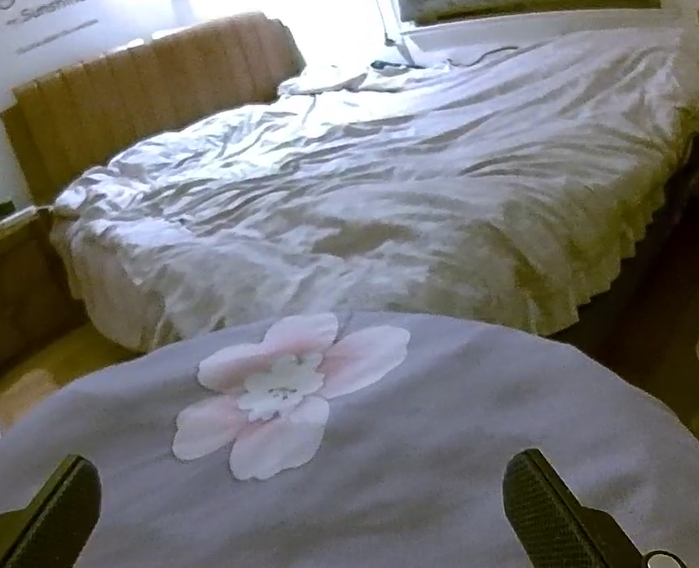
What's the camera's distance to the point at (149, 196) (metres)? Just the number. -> 1.54
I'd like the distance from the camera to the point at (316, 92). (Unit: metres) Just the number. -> 2.36
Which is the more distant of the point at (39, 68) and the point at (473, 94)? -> point at (39, 68)
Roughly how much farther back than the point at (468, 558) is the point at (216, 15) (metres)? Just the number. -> 2.21
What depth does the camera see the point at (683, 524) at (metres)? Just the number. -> 0.16
